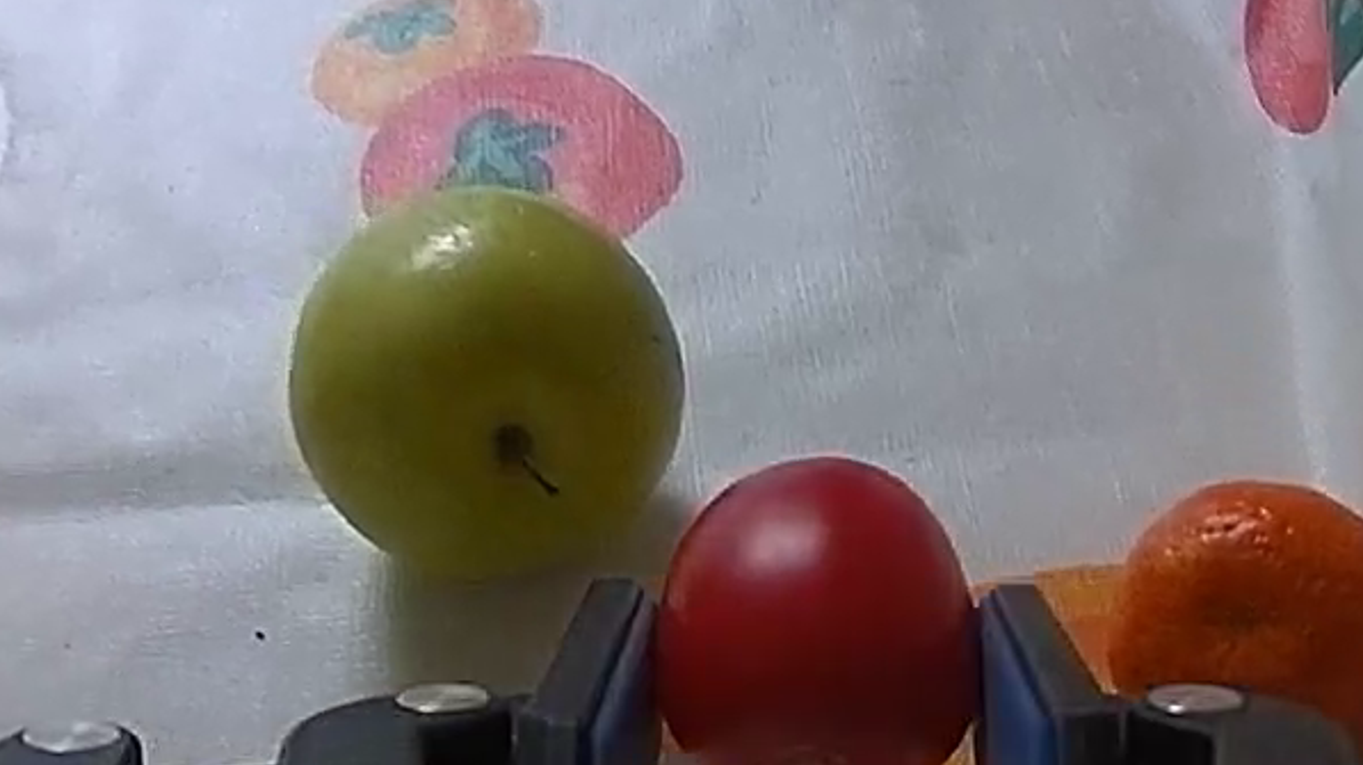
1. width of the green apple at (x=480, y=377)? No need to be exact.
It measures about 54 millimetres.
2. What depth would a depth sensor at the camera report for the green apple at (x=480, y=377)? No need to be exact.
Its depth is about 216 millimetres.
